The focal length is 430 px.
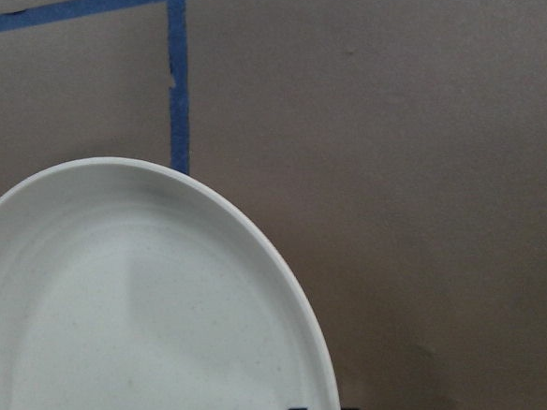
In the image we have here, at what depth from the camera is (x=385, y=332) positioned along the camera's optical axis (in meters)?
0.179

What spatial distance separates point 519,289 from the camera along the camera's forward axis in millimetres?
164

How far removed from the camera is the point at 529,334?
0.163 meters

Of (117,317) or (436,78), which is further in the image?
(117,317)

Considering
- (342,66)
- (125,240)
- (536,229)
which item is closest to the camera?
(536,229)

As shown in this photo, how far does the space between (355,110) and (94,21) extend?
14.4 cm

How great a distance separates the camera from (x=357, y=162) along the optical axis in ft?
0.602

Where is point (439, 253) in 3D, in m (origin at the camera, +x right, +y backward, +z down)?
(0.067, -0.172, 0.019)

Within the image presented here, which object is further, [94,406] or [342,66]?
[94,406]

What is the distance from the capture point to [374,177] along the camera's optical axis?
181 mm

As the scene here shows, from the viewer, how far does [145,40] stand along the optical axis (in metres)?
0.214

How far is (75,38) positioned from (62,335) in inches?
6.04

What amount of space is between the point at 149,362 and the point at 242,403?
5.0 cm

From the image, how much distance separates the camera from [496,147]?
16.7 cm

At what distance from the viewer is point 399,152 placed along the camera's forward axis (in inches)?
6.98

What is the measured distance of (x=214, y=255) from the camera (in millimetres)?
194

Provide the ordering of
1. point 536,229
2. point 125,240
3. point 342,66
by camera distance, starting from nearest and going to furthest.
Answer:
1. point 536,229
2. point 342,66
3. point 125,240

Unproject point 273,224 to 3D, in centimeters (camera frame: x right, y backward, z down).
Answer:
(0.0, -19.3, 0.9)

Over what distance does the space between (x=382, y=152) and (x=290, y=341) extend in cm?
8.7

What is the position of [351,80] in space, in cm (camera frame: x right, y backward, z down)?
(3.3, -18.3, -5.3)

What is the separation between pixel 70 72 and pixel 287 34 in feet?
0.387

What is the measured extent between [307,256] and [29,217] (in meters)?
0.135

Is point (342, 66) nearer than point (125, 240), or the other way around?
point (342, 66)
